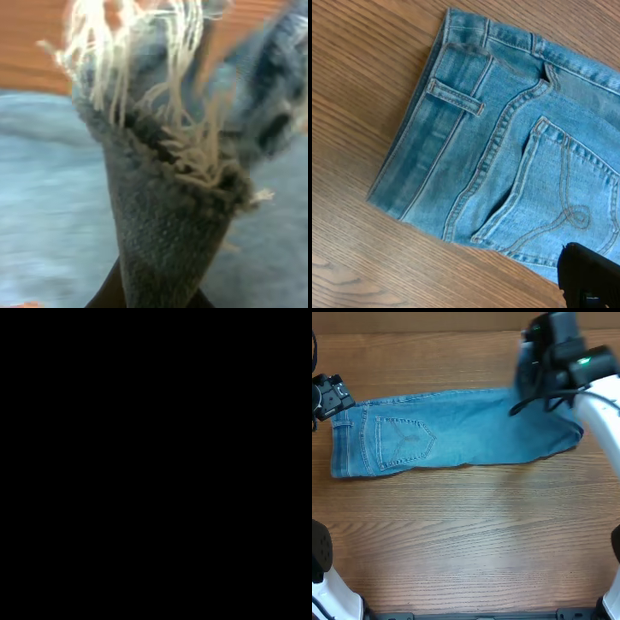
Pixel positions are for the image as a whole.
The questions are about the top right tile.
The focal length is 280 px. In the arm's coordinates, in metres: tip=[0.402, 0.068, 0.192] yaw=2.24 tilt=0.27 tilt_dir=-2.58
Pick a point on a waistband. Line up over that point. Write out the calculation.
Waistband: pixel (421, 146)
Going straight down, the gripper lands at: (424, 164)
Error right in the picture ≈ -0.002 m
Error up in the picture ≈ 0.014 m
Picture right, in the arm's axes = (cos(yaw), sin(yaw)) = (cos(2.24), sin(2.24)) = (-0.620, 0.784)
Picture up, in the arm's axes = (-sin(yaw), cos(yaw)) = (-0.784, -0.620)
Move = error right * picture right + error up * picture up = -0.002 * (-0.620, 0.784) + 0.014 * (-0.784, -0.620) = (-0.010, -0.010) m
Target = tip + move = (0.402, 0.068) + (-0.010, -0.010) = (0.392, 0.058) m
Distance to move = sqrt((-0.010)^2 + (-0.010)^2) = 0.014 m
Lined up to begin with (within 0.02 m)? 0.014 < 0.02, so yes
